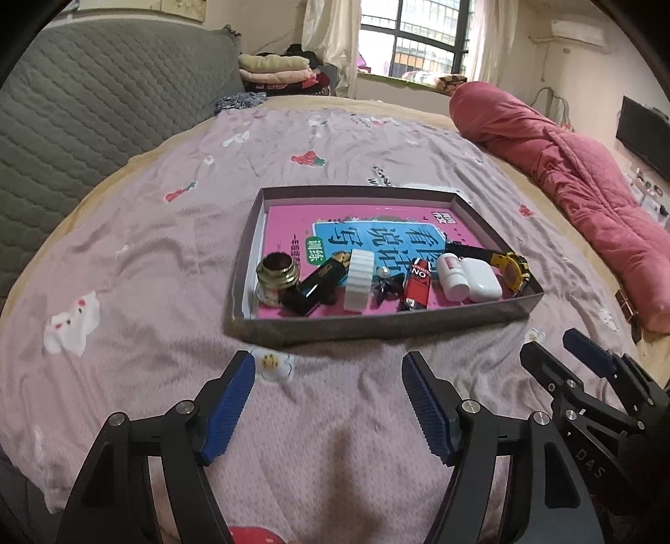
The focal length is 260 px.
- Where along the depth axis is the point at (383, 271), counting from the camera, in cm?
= 23.2
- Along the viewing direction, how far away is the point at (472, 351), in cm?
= 20.3
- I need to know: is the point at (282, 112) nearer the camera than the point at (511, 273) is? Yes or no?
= no
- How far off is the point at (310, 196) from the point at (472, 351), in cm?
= 28.0
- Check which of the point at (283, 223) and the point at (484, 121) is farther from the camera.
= point at (484, 121)
